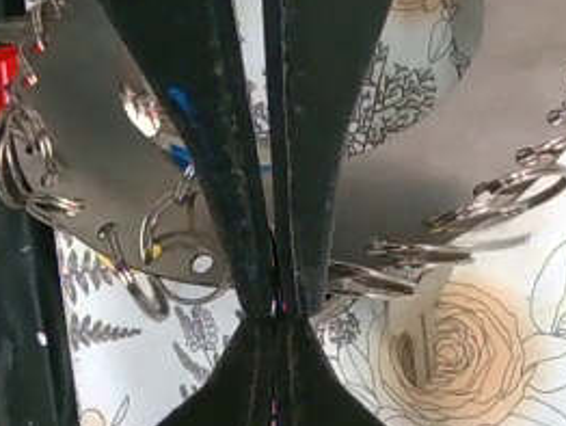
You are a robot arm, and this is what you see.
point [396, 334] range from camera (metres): 0.227
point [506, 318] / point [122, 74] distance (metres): 0.116
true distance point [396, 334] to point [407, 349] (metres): 0.005
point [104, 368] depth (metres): 0.244
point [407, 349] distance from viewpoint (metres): 0.226
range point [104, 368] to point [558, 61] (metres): 0.149
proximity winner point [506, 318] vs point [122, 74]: point [122, 74]
